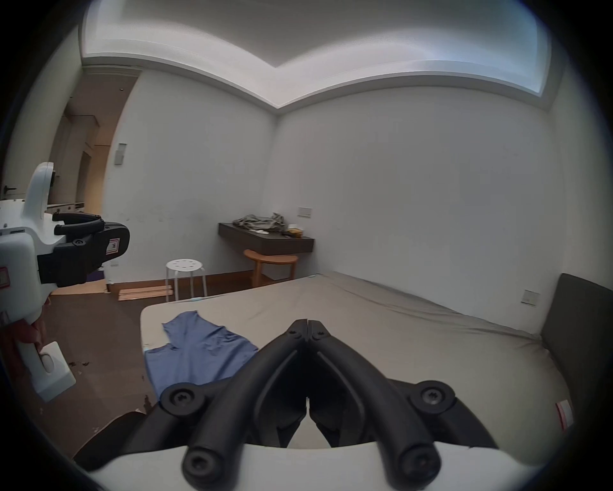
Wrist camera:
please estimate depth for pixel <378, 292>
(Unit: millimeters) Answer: The depth is 1238 mm.
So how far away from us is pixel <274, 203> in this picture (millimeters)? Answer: The camera is 2206 mm from pixel <274, 203>.
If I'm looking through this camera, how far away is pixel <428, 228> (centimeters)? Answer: Pixel <428, 228> sits about 114.6 cm away.
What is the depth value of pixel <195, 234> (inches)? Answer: Approximately 70.5 in.
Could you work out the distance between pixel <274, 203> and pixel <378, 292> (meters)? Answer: About 1.597 m apart.
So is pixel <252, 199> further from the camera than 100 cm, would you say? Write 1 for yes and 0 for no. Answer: 1
